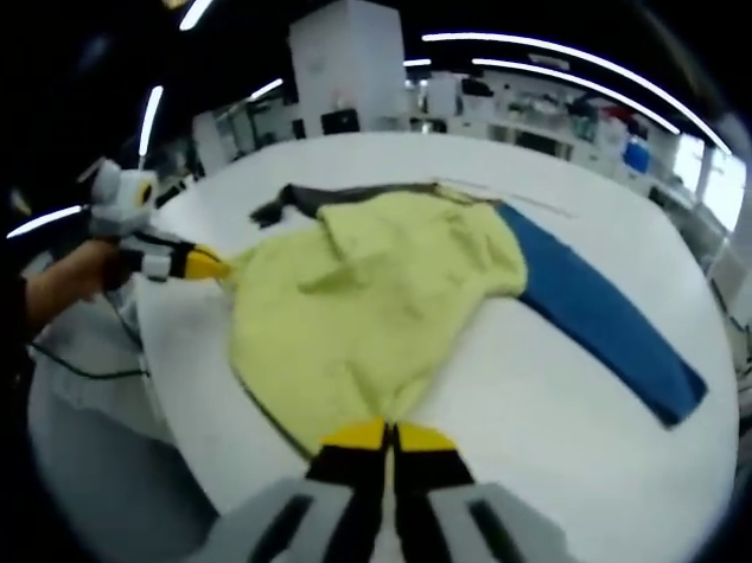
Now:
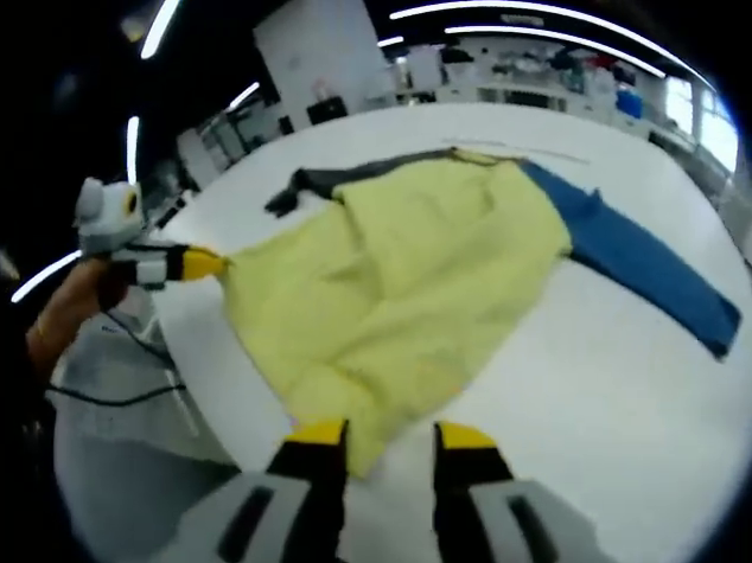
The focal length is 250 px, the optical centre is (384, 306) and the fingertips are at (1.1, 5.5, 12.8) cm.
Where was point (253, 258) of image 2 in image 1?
[238, 263]
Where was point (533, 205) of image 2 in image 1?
[499, 247]
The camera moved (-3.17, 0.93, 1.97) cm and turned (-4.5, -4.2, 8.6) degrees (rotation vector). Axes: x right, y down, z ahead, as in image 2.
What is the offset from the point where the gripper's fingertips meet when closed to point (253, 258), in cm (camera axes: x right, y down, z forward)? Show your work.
Same point in image 1: (238, 263)
Lens distortion: too large to triangulate
Depth by eye ≈ 25.5 cm
Right of the camera ≈ -15.1 cm
Down from the camera ≈ -5.5 cm
From the fingertips = (right, down, depth) − fingertips = (-15.1, -5.5, 25.5) − (1.1, 5.5, 12.8) = (-16.2, -11.0, 12.7) cm
Between the fingers? no
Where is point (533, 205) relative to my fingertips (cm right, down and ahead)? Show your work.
Same point in image 1: (499, 247)
Lens distortion: too large to triangulate
Depth by eye ≈ 21.9 cm
Right of the camera ≈ 16.0 cm
Down from the camera ≈ -10.9 cm
From the fingertips = (right, down, depth) − fingertips = (16.0, -10.9, 21.9) − (1.1, 5.5, 12.8) = (14.9, -16.4, 9.1) cm
Between the fingers? no
